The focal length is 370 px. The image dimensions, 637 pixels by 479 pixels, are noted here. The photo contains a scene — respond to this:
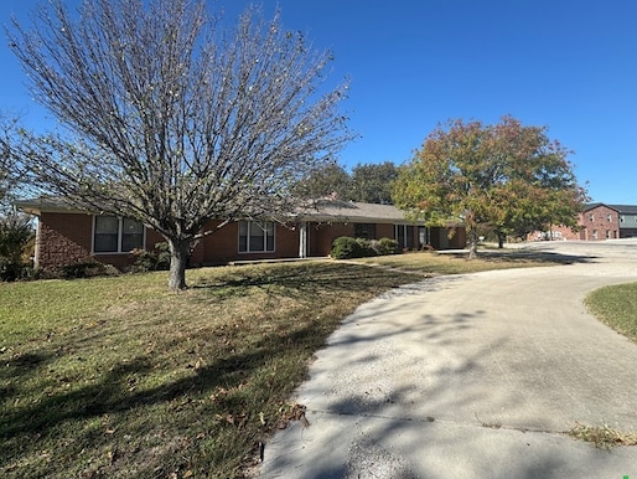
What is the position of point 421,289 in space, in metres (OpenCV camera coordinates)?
(2.78, 1.32, 9.91)

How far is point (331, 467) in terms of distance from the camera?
2646mm

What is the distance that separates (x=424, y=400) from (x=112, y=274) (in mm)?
12177

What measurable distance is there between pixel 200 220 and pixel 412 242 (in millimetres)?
19989

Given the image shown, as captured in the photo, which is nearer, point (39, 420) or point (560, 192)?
point (39, 420)

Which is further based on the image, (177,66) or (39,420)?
(177,66)

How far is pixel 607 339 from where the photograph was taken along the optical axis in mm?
5533

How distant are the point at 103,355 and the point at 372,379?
3336mm

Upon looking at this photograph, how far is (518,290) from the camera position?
32.0 feet

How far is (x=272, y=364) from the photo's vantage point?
14.9ft

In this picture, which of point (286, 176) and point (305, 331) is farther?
point (286, 176)

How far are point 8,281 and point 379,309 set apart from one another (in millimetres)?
10990

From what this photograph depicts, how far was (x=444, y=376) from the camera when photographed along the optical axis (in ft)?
13.6

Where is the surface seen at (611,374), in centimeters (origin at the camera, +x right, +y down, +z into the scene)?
(335, 153, 421)

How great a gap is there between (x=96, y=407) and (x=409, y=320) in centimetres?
472

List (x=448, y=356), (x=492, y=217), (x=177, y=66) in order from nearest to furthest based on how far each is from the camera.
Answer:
(x=448, y=356) < (x=177, y=66) < (x=492, y=217)

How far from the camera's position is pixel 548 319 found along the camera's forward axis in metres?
6.70

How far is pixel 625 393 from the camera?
3.70m

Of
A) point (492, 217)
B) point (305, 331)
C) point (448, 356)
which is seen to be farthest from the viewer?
point (492, 217)

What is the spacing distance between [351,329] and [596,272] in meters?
13.7

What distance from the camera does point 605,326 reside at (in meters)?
6.24

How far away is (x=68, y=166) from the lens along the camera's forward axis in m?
7.48

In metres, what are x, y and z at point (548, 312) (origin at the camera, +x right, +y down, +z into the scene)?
(4.57, 1.43, 7.30)
